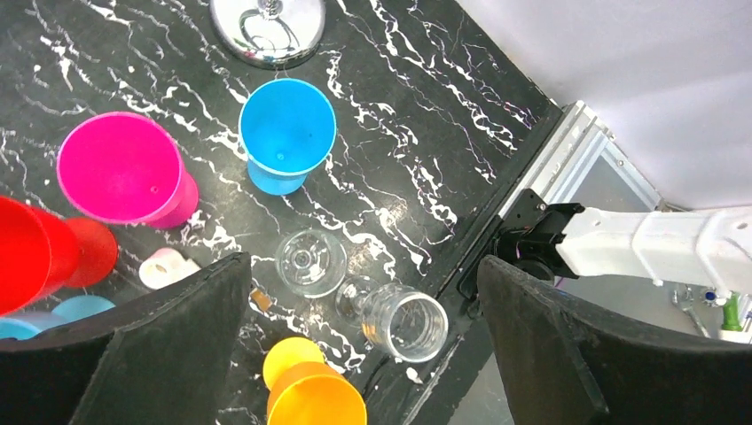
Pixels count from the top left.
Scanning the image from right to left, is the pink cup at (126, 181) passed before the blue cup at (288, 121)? no
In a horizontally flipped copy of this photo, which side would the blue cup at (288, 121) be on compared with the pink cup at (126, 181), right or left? left
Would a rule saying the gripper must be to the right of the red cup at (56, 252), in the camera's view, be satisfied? yes
